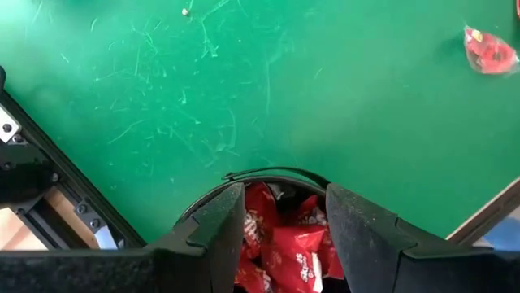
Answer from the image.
Q1. How far would my fingertips travel in a straight line to get to the red candy wrapper at pixel column 491, row 55? A rough figure will do.
A1. 28 cm

